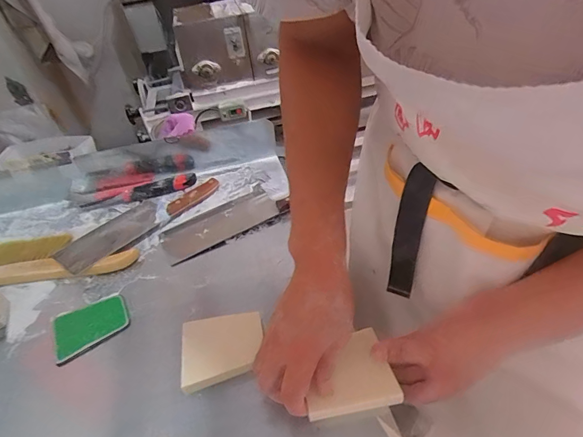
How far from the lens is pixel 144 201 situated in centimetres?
72.8

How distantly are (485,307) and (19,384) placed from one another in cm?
55.4

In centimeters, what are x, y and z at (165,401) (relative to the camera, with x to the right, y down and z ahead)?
(-14.6, 21.1, 42.3)

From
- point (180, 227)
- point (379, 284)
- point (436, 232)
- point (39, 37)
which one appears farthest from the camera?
point (39, 37)

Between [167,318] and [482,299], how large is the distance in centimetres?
40.0

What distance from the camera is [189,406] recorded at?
0.418 metres

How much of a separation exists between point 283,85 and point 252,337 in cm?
30.0

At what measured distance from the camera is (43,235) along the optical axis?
67.7cm

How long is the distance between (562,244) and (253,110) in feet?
4.565

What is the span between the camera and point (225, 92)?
5.022 feet

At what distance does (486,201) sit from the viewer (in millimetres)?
319

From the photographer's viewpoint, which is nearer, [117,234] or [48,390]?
[48,390]

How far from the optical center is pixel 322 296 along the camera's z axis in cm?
35.7

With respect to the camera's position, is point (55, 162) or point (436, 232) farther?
point (55, 162)

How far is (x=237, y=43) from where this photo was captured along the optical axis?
1408mm

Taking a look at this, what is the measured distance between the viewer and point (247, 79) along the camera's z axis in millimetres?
1498

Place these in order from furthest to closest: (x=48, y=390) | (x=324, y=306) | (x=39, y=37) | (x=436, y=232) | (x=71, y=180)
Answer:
1. (x=39, y=37)
2. (x=71, y=180)
3. (x=48, y=390)
4. (x=436, y=232)
5. (x=324, y=306)

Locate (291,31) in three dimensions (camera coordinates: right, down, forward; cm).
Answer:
(0.0, -19.1, 37.3)

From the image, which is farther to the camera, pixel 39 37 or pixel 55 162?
pixel 39 37

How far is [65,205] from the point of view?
0.755 metres

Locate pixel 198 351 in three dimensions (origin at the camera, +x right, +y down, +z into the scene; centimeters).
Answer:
(-11.3, 16.2, 44.6)

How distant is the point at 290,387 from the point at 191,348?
0.153 m

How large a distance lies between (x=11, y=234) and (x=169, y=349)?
1.492 feet
